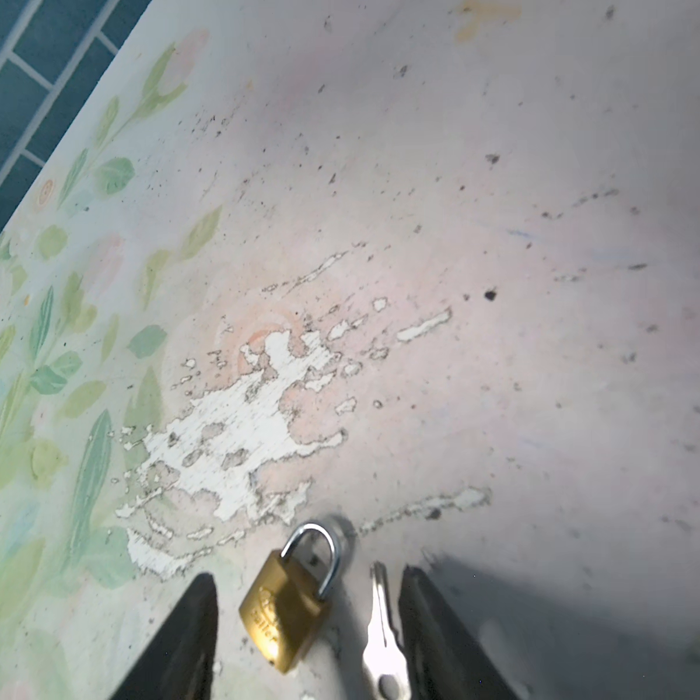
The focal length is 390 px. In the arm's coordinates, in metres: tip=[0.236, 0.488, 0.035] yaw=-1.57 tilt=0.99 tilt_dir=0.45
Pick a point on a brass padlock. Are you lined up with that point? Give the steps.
Brass padlock: at (283, 611)
Going straight down, the gripper lands at: (331, 585)
Error right in the picture ~ -0.011 m
Error up in the picture ~ -0.006 m
Picture right, in the arm's axes = (cos(yaw), sin(yaw)) = (cos(-1.57), sin(-1.57)) = (0.001, -1.000)
Picture up, in the arm's axes = (-sin(yaw), cos(yaw)) = (1.000, 0.001)
Move = error right * picture right + error up * picture up = -0.011 * (0.001, -1.000) + (-0.006) * (1.000, 0.001) = (-0.006, 0.011) m
Goal = tip + move = (0.236, 0.488) + (-0.006, 0.011) = (0.230, 0.499) m
Length of the move = sqrt((-0.006)**2 + 0.011**2) = 0.013 m
Lined up (within 0.02 m)? 0.013 < 0.02, so yes
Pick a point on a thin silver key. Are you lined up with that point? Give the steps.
Thin silver key: at (384, 662)
Going straight down, the gripper lands at: (331, 585)
Error right in the picture ~ 0.013 m
Error up in the picture ~ -0.015 m
Picture right, in the arm's axes = (cos(yaw), sin(yaw)) = (cos(-1.57), sin(-1.57)) = (0.001, -1.000)
Picture up, in the arm's axes = (-sin(yaw), cos(yaw)) = (1.000, 0.001)
Move = error right * picture right + error up * picture up = 0.013 * (0.001, -1.000) + (-0.015) * (1.000, 0.001) = (-0.015, -0.013) m
Goal = tip + move = (0.236, 0.488) + (-0.015, -0.013) = (0.221, 0.475) m
Length of the move = sqrt((-0.015)**2 + (-0.013)**2) = 0.01985 m
Lined up (within 0.02 m)? 0.01985 < 0.02, so yes
